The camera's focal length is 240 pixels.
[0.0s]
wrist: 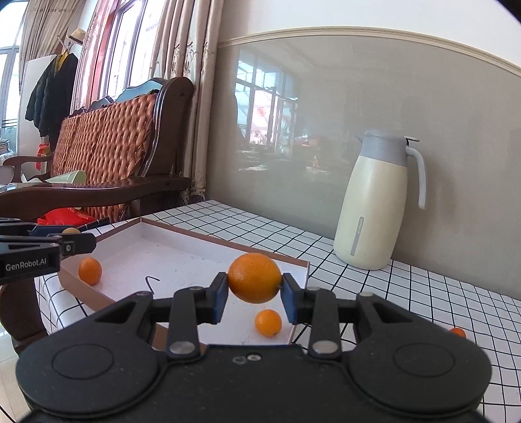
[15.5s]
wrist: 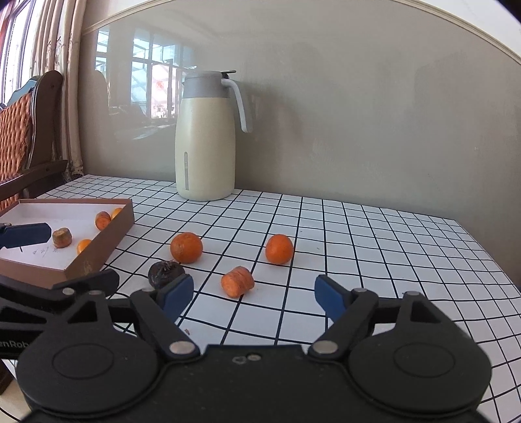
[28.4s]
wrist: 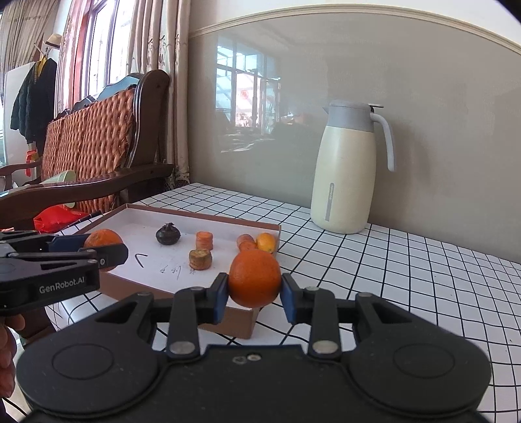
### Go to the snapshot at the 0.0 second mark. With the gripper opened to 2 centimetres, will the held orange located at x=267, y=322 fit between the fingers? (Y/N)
N.

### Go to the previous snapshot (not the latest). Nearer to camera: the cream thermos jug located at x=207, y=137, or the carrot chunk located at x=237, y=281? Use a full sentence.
Comparing the cream thermos jug located at x=207, y=137 and the carrot chunk located at x=237, y=281, the smaller distance from the camera belongs to the carrot chunk.

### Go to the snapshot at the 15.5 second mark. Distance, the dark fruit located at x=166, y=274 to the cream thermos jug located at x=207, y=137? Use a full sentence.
The estimated distance from the cream thermos jug located at x=207, y=137 to the dark fruit located at x=166, y=274 is 30.3 centimetres.

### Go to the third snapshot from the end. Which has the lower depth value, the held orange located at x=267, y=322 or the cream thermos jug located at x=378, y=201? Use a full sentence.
The nearer to the camera, of the held orange located at x=267, y=322 and the cream thermos jug located at x=378, y=201, is the held orange.

